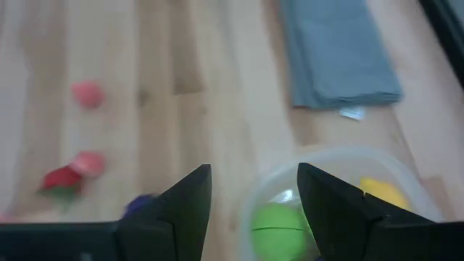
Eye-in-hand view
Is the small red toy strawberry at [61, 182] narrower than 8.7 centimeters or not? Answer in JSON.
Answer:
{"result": true}
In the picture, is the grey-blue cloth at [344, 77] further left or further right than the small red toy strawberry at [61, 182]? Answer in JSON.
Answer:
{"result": "right"}
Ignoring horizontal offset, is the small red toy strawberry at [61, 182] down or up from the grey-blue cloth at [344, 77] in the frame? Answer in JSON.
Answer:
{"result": "down"}
